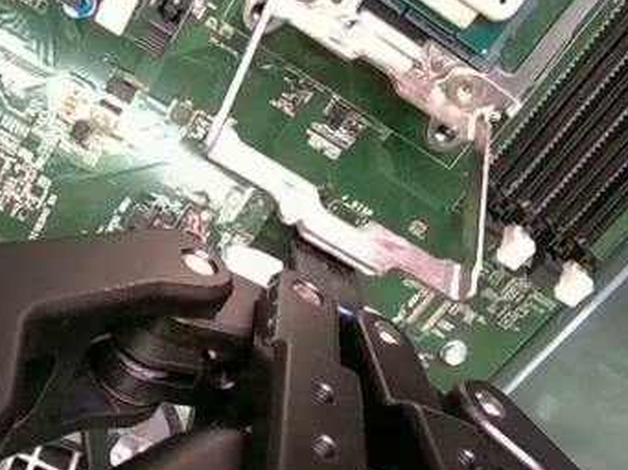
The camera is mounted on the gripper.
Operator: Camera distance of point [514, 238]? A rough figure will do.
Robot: 19 cm.
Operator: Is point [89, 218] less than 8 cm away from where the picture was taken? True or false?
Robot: False.
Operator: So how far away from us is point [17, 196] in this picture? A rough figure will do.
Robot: 20 cm.
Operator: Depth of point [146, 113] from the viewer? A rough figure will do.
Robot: 19 cm.
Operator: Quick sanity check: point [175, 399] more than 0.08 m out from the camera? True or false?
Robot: True.
